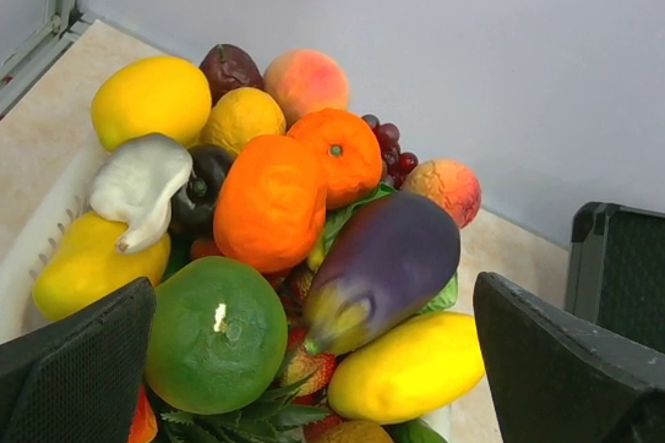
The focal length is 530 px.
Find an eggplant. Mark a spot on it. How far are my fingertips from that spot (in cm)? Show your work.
Where the fingertips would meet: pixel (317, 285), depth ≈ 14.9 cm
Eggplant: pixel (390, 264), depth ≈ 30.0 cm
Forward = object depth - fingertip depth = 30.0 - 14.9 = 15.1 cm
Right of the fingertips ≈ 4.1 cm
Down from the fingertips ≈ 0.8 cm
Total distance = √(forward² + right² + down²) = √(15.1² + 4.1² + 0.8²) = 15.7 cm
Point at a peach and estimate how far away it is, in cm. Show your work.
Location: (443, 180)
Opposite edges: (417, 167), (479, 206)
Size in the image = √((479 - 417)² + (206 - 167)²) = 73 px
Real size ≈ 6.0 cm
Distance = focal length × real size / size in the image = 530 × 6.0 / 73 = 43.6 cm
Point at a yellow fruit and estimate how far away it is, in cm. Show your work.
Location: (151, 99)
Opposite edges: (90, 106), (211, 98)
Size in the image = √((211 - 90)² + (106 - 98)²) = 121 px
Real size ≈ 7.8 cm
Distance = focal length × real size / size in the image = 530 × 7.8 / 121 = 34.2 cm
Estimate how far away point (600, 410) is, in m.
0.083
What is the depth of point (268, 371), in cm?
25.2
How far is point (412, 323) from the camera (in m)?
0.323
